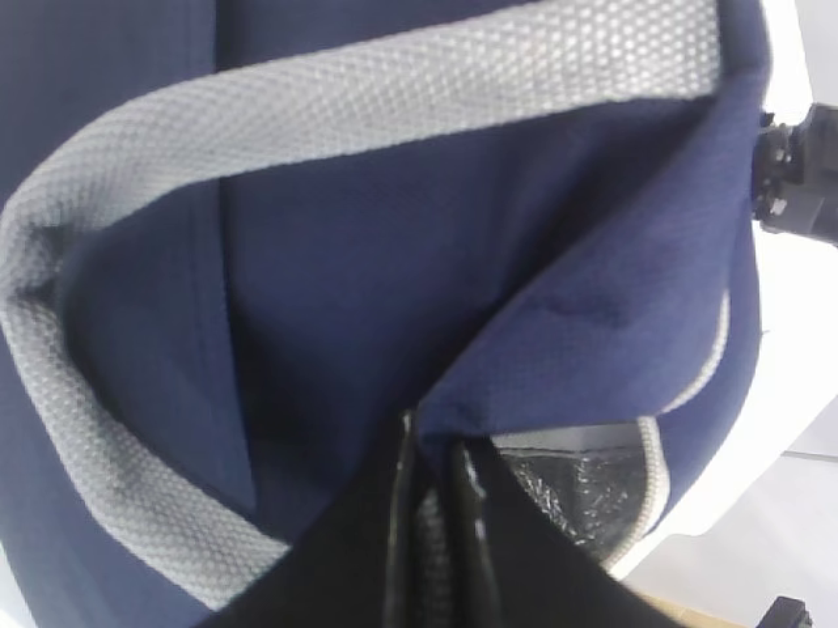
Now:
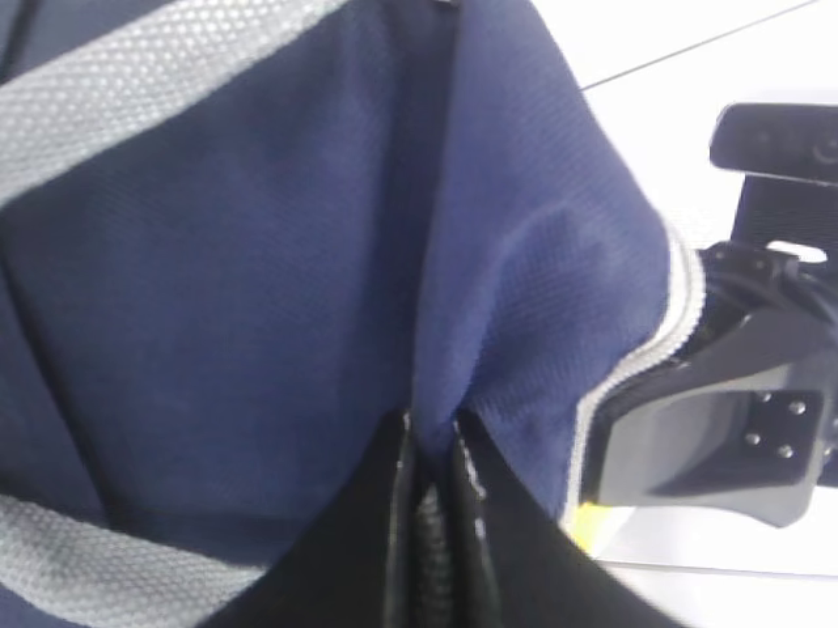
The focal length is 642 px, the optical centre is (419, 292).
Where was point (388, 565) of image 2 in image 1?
on the gripper
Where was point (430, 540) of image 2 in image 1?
on the gripper
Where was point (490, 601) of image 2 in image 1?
on the gripper
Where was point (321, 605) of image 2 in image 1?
on the gripper
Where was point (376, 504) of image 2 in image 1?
on the gripper
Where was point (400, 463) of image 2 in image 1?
on the gripper
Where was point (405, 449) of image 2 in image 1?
on the gripper
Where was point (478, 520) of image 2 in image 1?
on the gripper
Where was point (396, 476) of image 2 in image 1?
on the gripper
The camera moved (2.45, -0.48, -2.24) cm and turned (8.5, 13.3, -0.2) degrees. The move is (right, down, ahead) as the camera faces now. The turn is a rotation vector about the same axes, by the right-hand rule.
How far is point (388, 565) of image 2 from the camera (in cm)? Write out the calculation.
Match in image 1: it moves with the camera, so can't triangulate
Depth ≈ 7.2 cm
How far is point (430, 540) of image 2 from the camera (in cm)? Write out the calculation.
Match in image 1: it moves with the camera, so can't triangulate
Depth ≈ 10.0 cm
